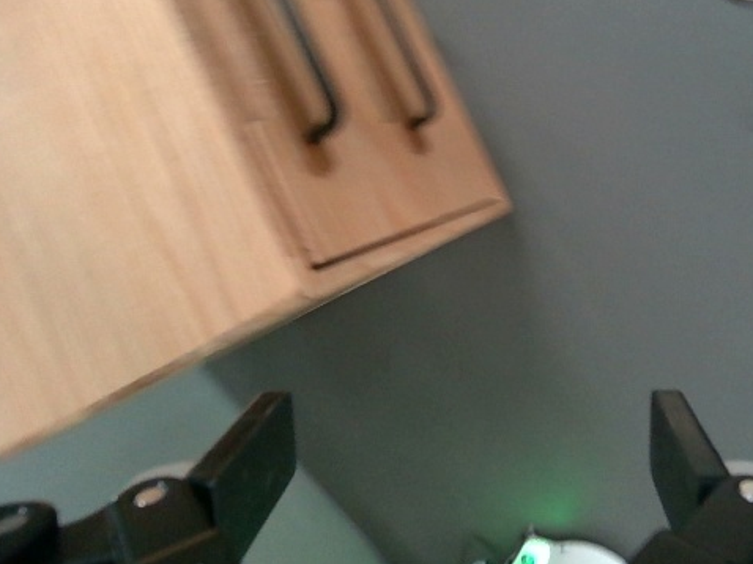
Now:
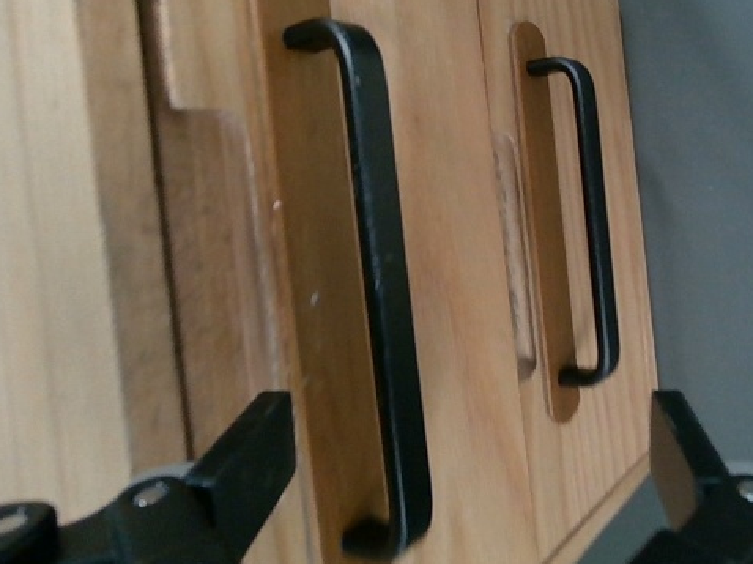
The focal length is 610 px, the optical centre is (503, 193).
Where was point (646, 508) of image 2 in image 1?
[518, 258]
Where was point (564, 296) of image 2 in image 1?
[400, 89]
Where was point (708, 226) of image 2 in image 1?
[482, 55]
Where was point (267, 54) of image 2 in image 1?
out of view
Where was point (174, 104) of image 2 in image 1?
out of view
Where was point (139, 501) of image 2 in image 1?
on the gripper
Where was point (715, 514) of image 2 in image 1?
on the gripper
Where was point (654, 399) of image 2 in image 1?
on the gripper
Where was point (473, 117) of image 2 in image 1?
out of view
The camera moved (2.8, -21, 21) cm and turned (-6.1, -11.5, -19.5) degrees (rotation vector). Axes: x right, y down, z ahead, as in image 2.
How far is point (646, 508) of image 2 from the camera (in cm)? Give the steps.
Same point in image 1: (518, 258)
Lens distortion: small
Without the rotation = (518, 258) rotated by (6.1, 11.5, 19.5) degrees = (628, 217)
Disparity in y = 217 - 508 = -291 px
Pixels from centre = 217 - 193 = 24 px
Depth = (focal length * move down - pixels from centre * move ahead) / disparity = (610 * (-21) - 24 * 21) / (-291) = (-12810 - 504) / (-291) = -13314 / (-291) = 45.8 cm
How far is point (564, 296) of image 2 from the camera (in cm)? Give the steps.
Same point in image 1: (400, 89)
Lens distortion: small
Without the rotation = (400, 89) rotated by (6.1, 11.5, 19.5) degrees = (573, 14)
Disparity in y = 14 - 296 = -282 px
Pixels from centre = 14 - 193 = -179 px
Depth = (focal length * move down - pixels from centre * move ahead) / disparity = (610 * (-21) - (-179) * 21) / (-282) = (-12810 - (-3759)) / (-282) = -9051 / (-282) = 32.1 cm
